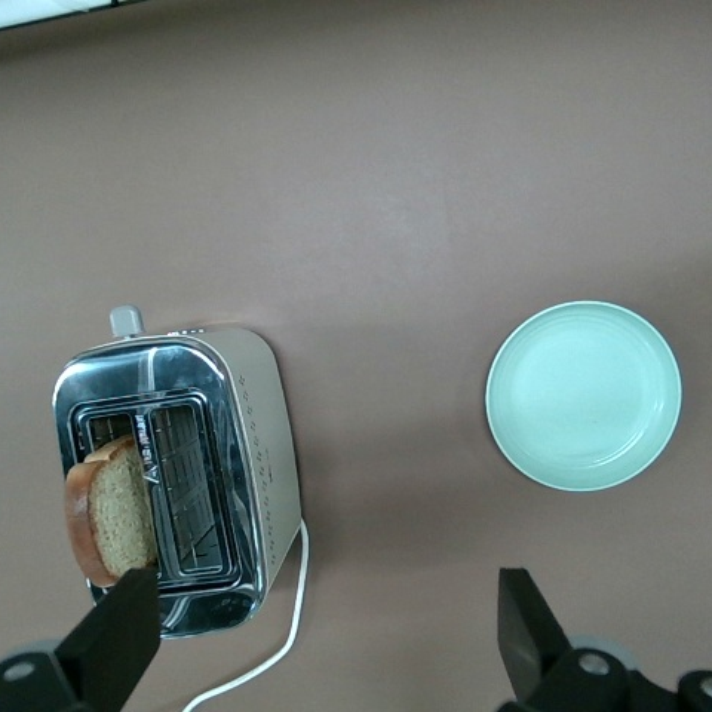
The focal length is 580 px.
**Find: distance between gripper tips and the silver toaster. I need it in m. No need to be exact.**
around 0.34 metres

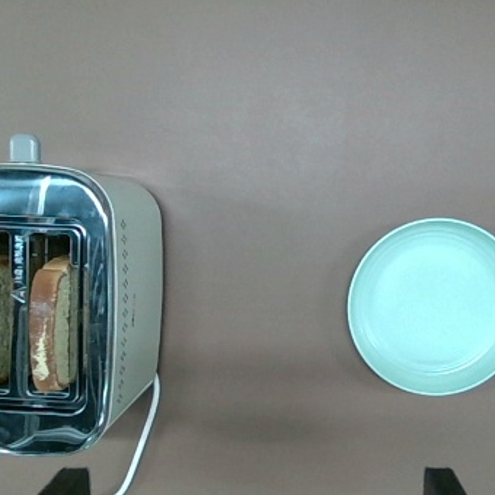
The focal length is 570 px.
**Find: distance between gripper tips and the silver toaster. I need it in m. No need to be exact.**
around 0.39 metres

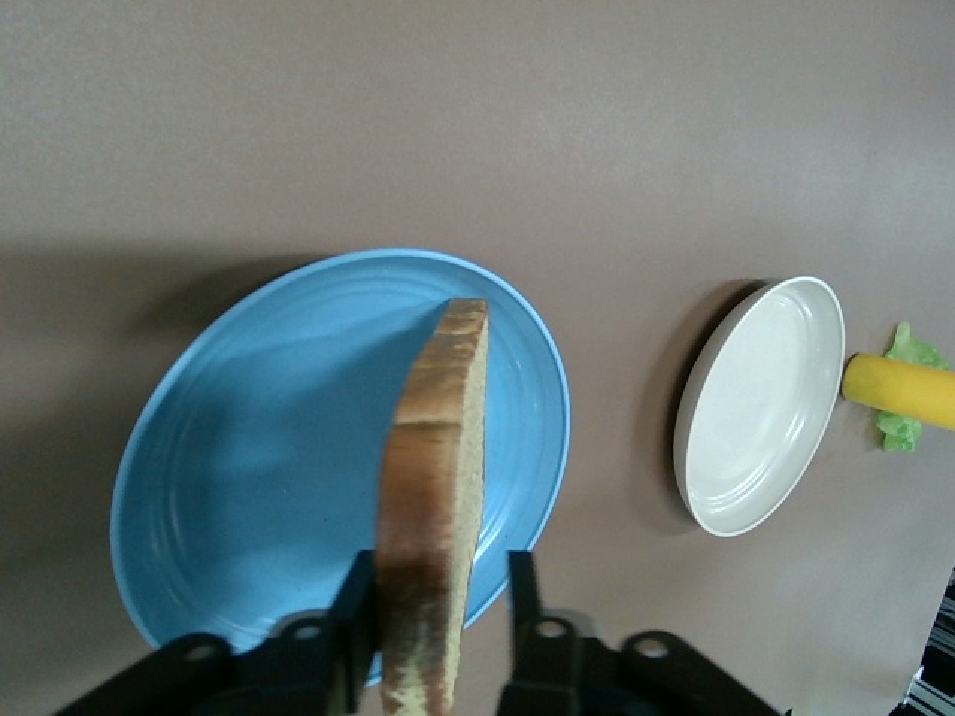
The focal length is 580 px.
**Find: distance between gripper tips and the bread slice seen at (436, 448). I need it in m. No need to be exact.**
around 0.06 metres

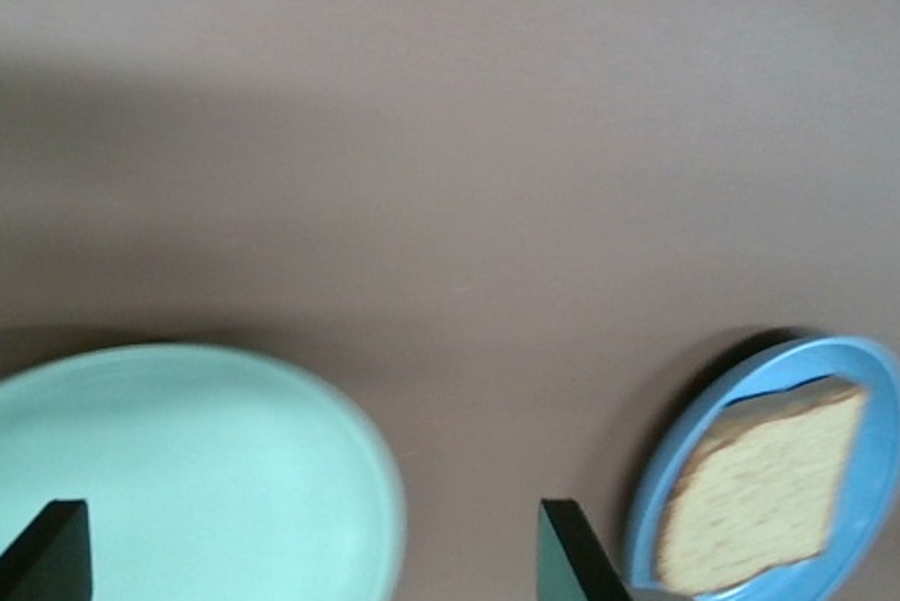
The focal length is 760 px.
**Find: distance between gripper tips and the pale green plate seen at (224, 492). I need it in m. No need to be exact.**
around 0.14 metres

